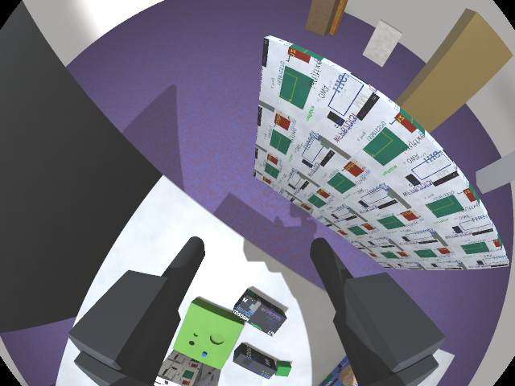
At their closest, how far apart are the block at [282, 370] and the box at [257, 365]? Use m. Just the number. 0.006
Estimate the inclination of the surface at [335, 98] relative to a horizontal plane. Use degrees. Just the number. 90
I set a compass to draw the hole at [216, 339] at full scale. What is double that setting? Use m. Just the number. 0.022
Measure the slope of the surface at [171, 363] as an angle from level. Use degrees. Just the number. 90
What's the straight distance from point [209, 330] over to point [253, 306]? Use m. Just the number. 0.081
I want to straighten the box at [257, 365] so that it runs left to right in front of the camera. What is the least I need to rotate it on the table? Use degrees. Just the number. 36
